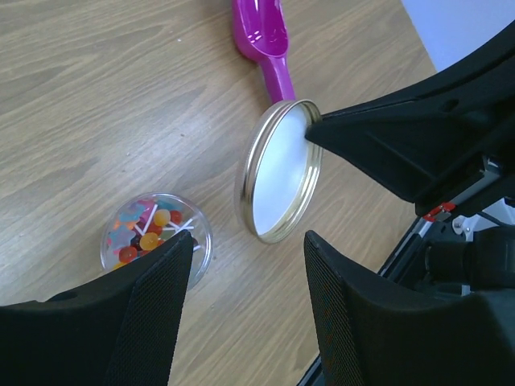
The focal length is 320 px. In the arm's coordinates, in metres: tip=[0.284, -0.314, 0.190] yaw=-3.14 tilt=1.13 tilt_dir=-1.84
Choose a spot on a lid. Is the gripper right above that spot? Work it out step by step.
Lid: pixel (279, 166)
Spot straight below the gripper: (162, 246)
Error right in the picture: about 0.030 m
Error up in the picture: about 0.042 m
Picture right, in the arm's axes = (cos(yaw), sin(yaw)) = (cos(-3.14), sin(-3.14)) = (-1.000, -0.002)
Picture up, in the arm's axes = (-sin(yaw), cos(yaw)) = (0.002, -1.000)
Move = error right * picture right + error up * picture up = 0.030 * (-1.000, -0.002) + 0.042 * (0.002, -1.000) = (-0.030, -0.042) m
Goal = tip + move = (0.284, -0.314) + (-0.030, -0.042) = (0.254, -0.356) m
Distance to move = sqrt((-0.030)^2 + (-0.042)^2) = 0.052 m
Lined up (within 0.02 m)? 0.052 >= 0.02, so no
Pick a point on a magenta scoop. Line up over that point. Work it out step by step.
Magenta scoop: pixel (258, 20)
Spot straight below the gripper: (162, 246)
Error right in the picture: about 0.083 m
Error up in the picture: about 0.252 m
Picture right, in the arm's axes = (cos(yaw), sin(yaw)) = (cos(-3.14), sin(-3.14)) = (-1.000, -0.002)
Picture up, in the arm's axes = (-sin(yaw), cos(yaw)) = (0.002, -1.000)
Move = error right * picture right + error up * picture up = 0.083 * (-1.000, -0.002) + 0.252 * (0.002, -1.000) = (-0.082, -0.252) m
Goal = tip + move = (0.284, -0.314) + (-0.082, -0.252) = (0.202, -0.566) m
Distance to move = sqrt((-0.082)^2 + (-0.252)^2) = 0.265 m
Lined up before moving (within 0.02 m)? 0.265 >= 0.02, so no
